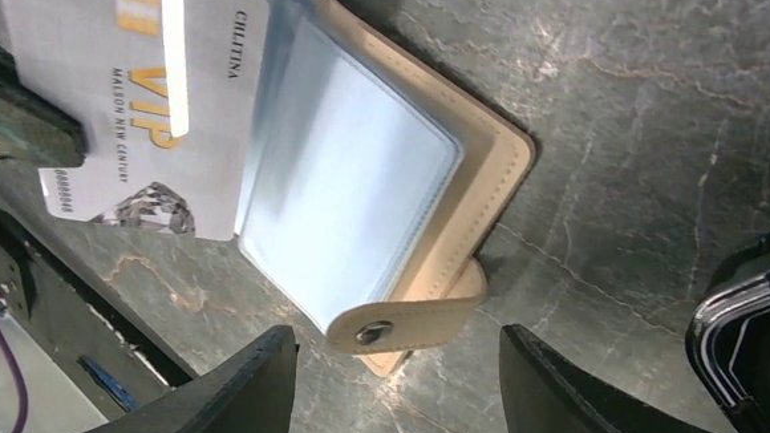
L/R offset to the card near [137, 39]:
6 centimeters to the left.
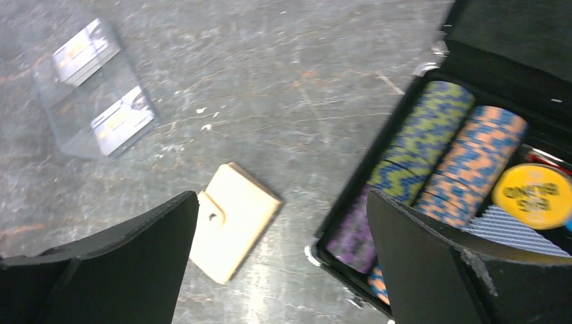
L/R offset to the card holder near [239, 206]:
5 centimeters to the left.
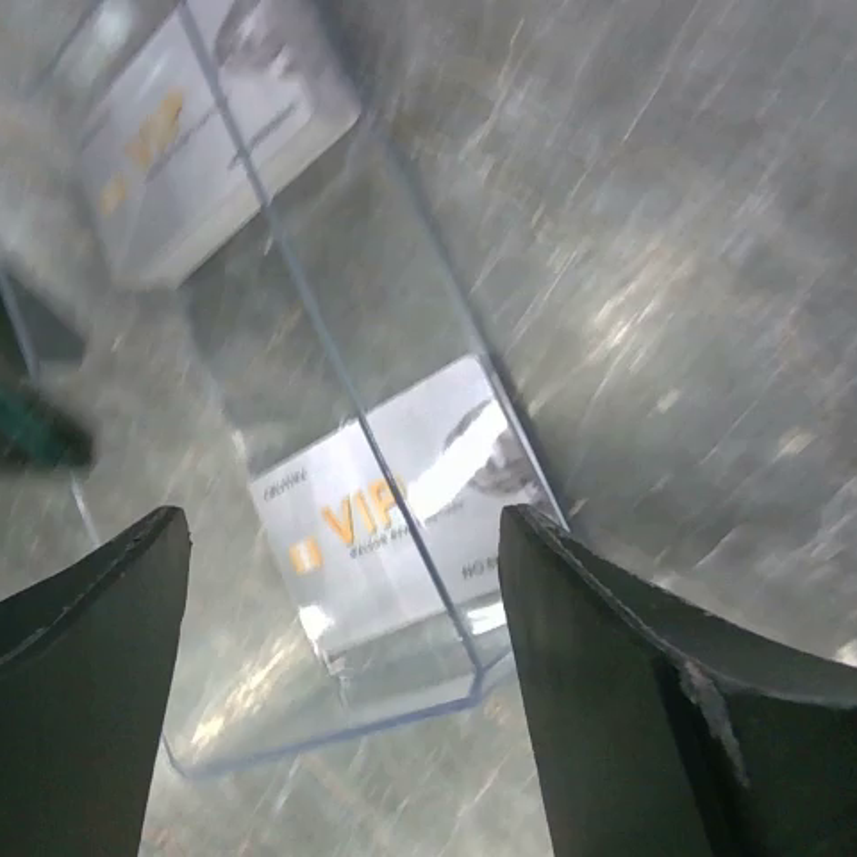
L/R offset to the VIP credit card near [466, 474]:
3 centimeters to the right.
